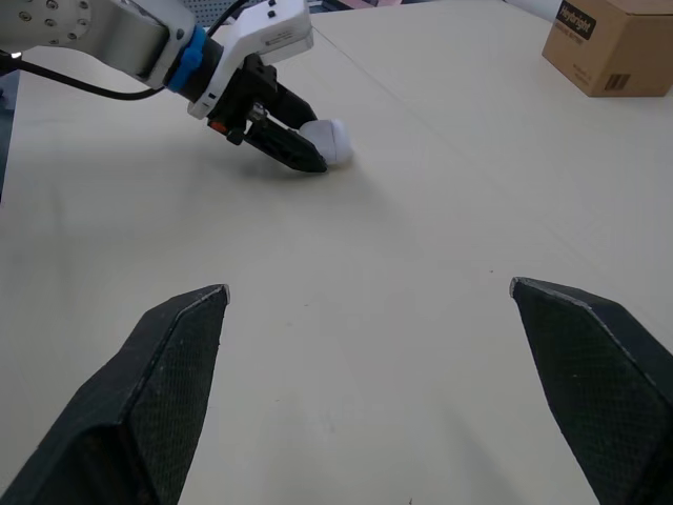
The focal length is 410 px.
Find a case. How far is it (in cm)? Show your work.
Location: (329, 140)
Opposite edges: (314, 121), (349, 160)
Size in pixels = √((349 - 314)² + (160 - 121)²) = 52 px
Physical size ≈ 4.7 cm
Distance = focal length × physical size / size in pixels = 410 × 4.7 / 52 = 37.1 cm
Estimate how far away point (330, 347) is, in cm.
24.4
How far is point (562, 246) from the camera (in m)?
0.311
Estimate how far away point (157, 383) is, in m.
0.064
